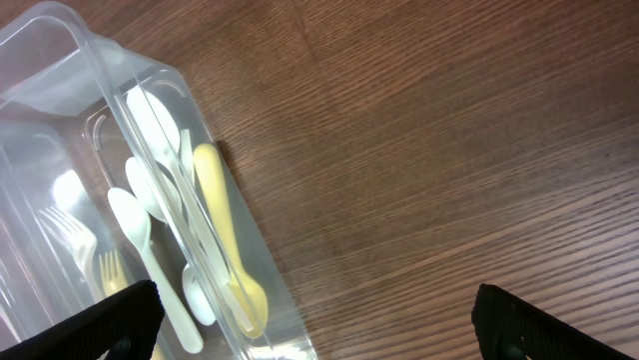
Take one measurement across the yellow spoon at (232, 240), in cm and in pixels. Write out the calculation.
Physical span ≈ 15.7 cm
Endpoints: (206, 144), (259, 335)
Span in the image = sqrt((259 - 206)^2 + (335 - 144)^2) = 198 px
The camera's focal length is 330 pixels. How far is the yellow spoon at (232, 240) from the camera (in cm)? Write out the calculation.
Depth = focal length * physical span / span in the image = 330 * 15.7 / 198 = 26.2 cm
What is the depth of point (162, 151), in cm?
25.1
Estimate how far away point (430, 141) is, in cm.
22.8
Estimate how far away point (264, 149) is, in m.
0.253
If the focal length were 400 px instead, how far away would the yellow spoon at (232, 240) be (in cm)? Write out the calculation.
Depth = focal length * physical span / span in the image = 400 * 15.7 / 198 = 31.7 cm
